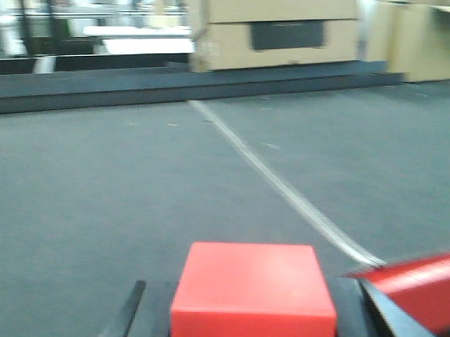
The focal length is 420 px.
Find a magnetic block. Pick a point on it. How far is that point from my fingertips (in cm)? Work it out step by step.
Where the fingertips would meet: pixel (245, 295), depth ≈ 12.0 cm
Magnetic block: pixel (253, 322), depth ≈ 8.3 cm
Ahead = object depth - fingertip depth = 8.3 - 12.0 = -3.7 cm
Right of the fingertips ≈ 0.1 cm
Down from the fingertips ≈ -0.4 cm
Distance = √(ahead² + right² + down²) = √((-3.7)² + 0.1² + (-0.4)²) = 3.7 cm
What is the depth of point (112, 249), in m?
0.564
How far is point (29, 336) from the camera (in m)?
0.425
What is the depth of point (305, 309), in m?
0.085
